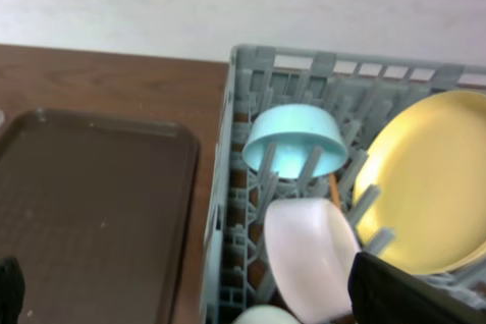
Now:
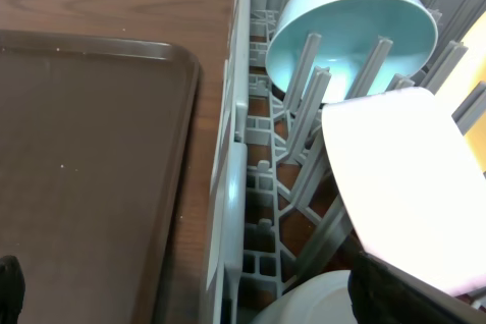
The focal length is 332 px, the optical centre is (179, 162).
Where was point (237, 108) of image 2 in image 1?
[219, 205]
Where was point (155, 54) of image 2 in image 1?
[165, 131]
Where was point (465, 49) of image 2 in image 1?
[367, 156]
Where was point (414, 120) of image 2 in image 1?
[315, 220]
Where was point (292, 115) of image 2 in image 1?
[262, 187]
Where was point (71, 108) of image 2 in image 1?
[106, 177]
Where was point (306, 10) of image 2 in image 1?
[265, 134]
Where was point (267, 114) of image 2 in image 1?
[244, 186]
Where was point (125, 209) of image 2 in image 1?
[148, 256]
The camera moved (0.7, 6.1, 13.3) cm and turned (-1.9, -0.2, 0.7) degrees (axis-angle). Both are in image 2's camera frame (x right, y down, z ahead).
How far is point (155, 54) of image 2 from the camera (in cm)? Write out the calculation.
Match in image 1: (165, 131)
Lens distortion: small
Without the rotation = (165, 131) rotated by (1.9, 0.2, -0.7) degrees = (166, 120)
Parallax in y = 120 − 54 = 66 px
Pixels from centre = 120 − 162 = -42 px
Depth = (focal length × move down − pixels from centre × move ahead) / parallax = (332 × 6.1 − (-42) × 13.3) / 66 = (2025.2 − (-558.6)) / 66 = 2583.8 / 66 = 39.1 cm
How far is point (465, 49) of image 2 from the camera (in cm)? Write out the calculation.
Match in image 1: (367, 156)
Lens distortion: small
Without the rotation = (367, 156) rotated by (1.9, 0.2, -0.7) degrees = (369, 143)
Parallax in x = 369 − 465 = -96 px
Pixels from centre = 369 − 179 = 190 px
Depth = (focal length × move right − pixels from centre × move ahead) / parallax = (332 × 0.7 − 190 × 13.3) / (-96) = (232.4 − 2527) / (-96) = -2294.6 / (-96) = 23.9 cm
